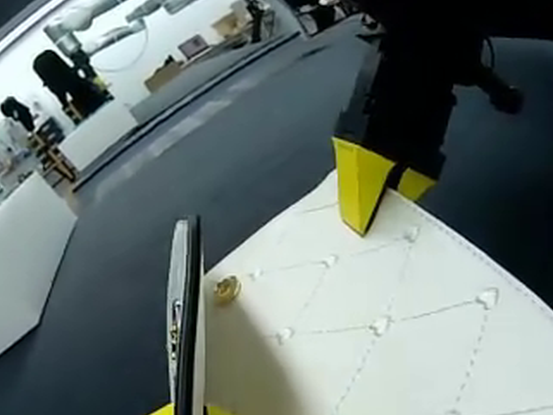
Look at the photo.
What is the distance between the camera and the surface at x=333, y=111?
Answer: Approx. 45.4 cm
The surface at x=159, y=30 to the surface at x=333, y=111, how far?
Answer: Approx. 520.4 cm
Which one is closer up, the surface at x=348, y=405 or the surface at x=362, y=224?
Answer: The surface at x=348, y=405
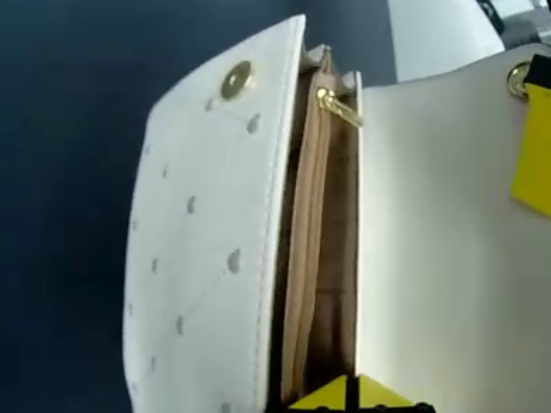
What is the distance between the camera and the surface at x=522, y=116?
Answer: Approx. 7.8 cm
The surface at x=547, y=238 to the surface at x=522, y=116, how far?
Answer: Approx. 4.7 cm
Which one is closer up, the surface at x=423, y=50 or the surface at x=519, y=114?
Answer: The surface at x=519, y=114
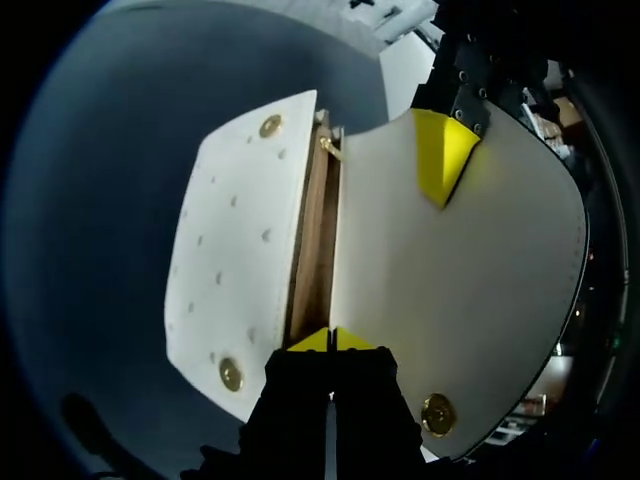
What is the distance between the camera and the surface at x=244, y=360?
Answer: Approx. 9.1 cm
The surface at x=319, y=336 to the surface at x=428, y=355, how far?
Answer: Approx. 5.3 cm
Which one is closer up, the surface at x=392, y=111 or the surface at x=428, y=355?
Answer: The surface at x=428, y=355
